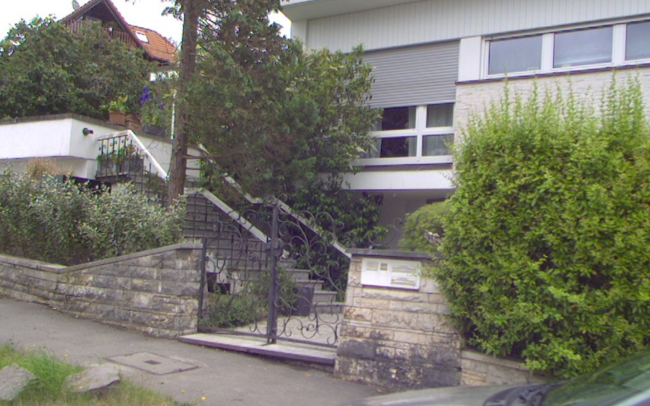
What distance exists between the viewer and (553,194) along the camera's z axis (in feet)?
17.0

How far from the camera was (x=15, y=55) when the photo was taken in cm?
1924

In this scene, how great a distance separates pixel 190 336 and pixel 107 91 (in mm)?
15016

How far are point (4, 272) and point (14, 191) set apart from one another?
4.24ft

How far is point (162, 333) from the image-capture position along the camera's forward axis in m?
7.76

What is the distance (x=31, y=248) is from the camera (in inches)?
401

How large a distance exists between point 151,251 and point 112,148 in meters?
6.71

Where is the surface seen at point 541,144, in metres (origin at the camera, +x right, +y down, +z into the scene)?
(1.75, -0.45, 5.26)

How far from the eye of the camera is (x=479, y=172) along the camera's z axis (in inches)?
231

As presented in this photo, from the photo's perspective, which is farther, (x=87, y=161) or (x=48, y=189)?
(x=87, y=161)

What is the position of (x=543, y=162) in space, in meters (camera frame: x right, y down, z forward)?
(1.77, -0.31, 5.26)

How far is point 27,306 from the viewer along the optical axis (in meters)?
8.80

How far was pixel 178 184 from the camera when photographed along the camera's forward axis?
10.2 meters

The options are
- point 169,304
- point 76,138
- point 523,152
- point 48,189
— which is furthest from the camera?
point 76,138

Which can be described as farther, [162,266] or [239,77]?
[239,77]

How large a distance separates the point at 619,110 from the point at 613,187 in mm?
637

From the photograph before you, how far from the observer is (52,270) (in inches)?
357

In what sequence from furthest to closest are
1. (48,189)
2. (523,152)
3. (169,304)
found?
(48,189), (169,304), (523,152)

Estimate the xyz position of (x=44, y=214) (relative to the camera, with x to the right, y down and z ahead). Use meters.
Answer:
(-4.21, 0.18, 9.74)

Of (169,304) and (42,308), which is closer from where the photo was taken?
(169,304)

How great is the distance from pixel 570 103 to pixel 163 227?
5.48m

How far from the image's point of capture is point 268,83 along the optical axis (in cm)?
972

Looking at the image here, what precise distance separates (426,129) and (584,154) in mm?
7370
